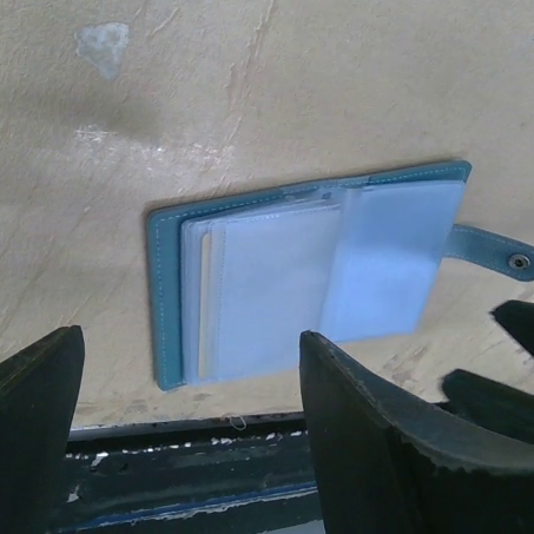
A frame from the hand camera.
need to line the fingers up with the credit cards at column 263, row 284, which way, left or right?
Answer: That's right.
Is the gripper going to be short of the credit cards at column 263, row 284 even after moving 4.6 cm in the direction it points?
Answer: yes
